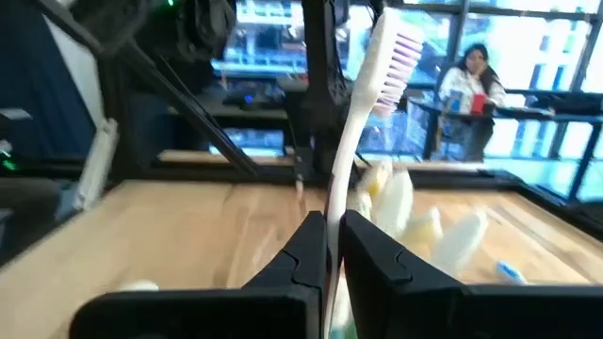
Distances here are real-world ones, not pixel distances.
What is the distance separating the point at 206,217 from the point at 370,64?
1.237 feet

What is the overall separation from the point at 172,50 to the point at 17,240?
0.975ft

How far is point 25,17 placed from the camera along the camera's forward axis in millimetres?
1991

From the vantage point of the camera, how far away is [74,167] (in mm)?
533

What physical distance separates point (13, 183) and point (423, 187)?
0.71 m

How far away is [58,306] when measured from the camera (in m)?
0.26

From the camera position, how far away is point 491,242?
0.40 metres

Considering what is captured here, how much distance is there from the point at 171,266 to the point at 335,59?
0.36 m

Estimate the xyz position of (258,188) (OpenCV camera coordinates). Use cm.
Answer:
(-8.5, 3.4, 53.0)

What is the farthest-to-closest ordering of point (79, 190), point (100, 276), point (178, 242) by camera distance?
1. point (79, 190)
2. point (178, 242)
3. point (100, 276)

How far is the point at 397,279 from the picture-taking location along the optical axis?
0.06 meters

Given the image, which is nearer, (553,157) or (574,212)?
(574,212)

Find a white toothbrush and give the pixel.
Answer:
(363, 123)

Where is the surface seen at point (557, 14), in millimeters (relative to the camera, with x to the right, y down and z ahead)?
(2761, -1713, 3336)

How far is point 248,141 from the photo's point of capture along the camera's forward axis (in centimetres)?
93.1

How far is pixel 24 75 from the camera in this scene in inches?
78.23

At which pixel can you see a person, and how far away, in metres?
(471, 75), 2.253 metres

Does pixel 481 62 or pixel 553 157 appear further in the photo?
pixel 553 157

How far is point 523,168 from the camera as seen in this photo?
11.261 feet
